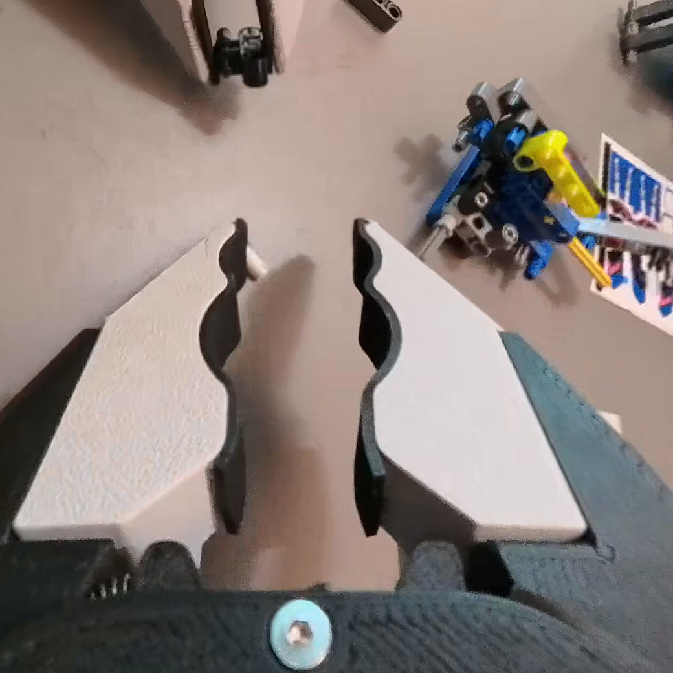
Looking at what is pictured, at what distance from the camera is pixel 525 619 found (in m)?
0.056

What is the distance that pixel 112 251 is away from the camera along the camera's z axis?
137mm

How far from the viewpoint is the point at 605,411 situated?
0.763 ft

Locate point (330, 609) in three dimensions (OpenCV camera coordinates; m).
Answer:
(-0.001, 0.026, 0.056)

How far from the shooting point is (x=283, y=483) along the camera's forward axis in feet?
0.516

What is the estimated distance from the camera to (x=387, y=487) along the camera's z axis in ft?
0.245

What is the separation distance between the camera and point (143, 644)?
0.052 m

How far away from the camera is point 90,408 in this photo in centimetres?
7.7

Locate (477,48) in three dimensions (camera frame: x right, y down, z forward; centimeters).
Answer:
(6.1, -12.9, 22.0)

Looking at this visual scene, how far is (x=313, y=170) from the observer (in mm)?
171

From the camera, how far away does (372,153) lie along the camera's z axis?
185 mm

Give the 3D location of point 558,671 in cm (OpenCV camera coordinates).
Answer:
(2.0, 2.9, 5.3)
